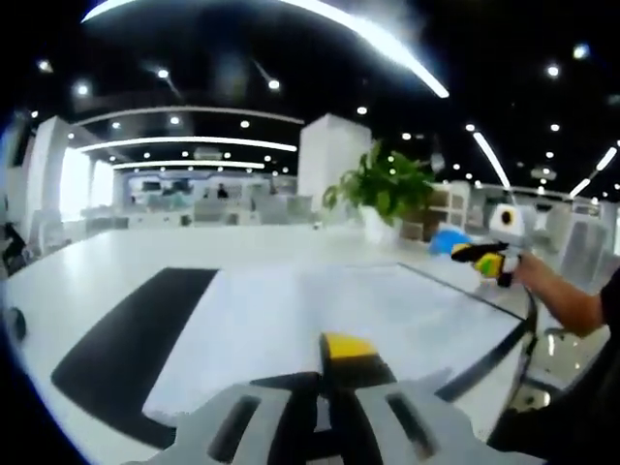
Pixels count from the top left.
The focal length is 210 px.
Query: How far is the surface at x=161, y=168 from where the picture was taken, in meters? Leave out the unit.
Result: 4.009
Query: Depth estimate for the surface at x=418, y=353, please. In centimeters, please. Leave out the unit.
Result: 14.6
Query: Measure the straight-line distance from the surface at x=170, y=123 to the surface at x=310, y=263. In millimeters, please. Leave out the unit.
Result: 5009
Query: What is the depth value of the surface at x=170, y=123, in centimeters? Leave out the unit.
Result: 321.9
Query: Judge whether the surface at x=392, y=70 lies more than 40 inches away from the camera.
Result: Yes.
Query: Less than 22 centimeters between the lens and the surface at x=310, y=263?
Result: No.
